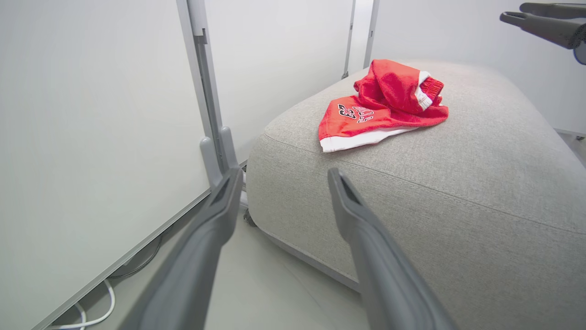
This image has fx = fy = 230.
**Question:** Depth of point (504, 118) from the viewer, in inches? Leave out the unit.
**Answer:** 15.3

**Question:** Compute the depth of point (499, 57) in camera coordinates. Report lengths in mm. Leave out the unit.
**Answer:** 938

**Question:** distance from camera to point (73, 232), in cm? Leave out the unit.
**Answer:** 39.0

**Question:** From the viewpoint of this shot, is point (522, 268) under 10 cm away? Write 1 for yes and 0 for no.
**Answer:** 0

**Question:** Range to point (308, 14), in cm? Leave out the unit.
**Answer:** 87.9

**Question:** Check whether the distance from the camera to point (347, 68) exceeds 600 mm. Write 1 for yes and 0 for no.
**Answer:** 1

